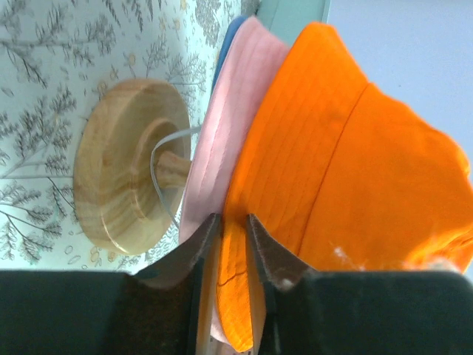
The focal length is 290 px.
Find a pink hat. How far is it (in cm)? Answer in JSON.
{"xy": [256, 55], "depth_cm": 14.5}
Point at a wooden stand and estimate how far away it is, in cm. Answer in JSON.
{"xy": [122, 214], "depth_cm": 21.7}
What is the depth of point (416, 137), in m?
0.160
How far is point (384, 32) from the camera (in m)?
0.784
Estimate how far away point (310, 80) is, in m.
0.155
